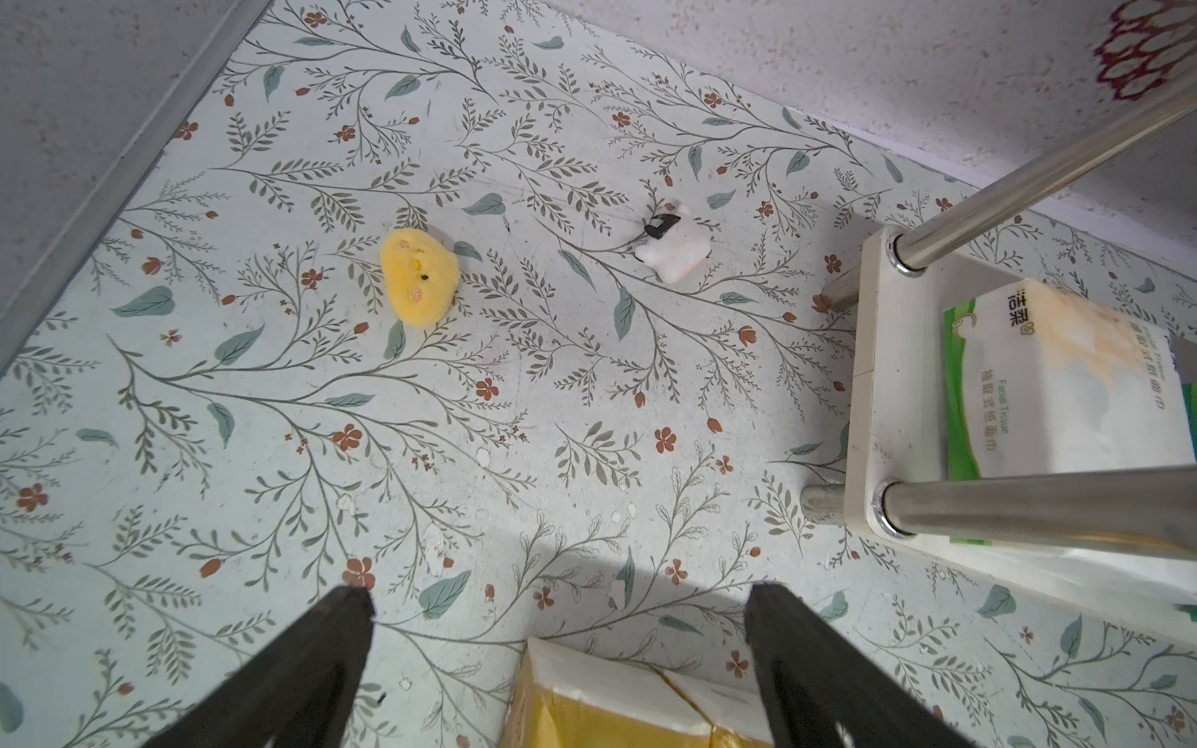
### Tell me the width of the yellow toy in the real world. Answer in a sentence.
The breadth of the yellow toy is about 1.8 inches.

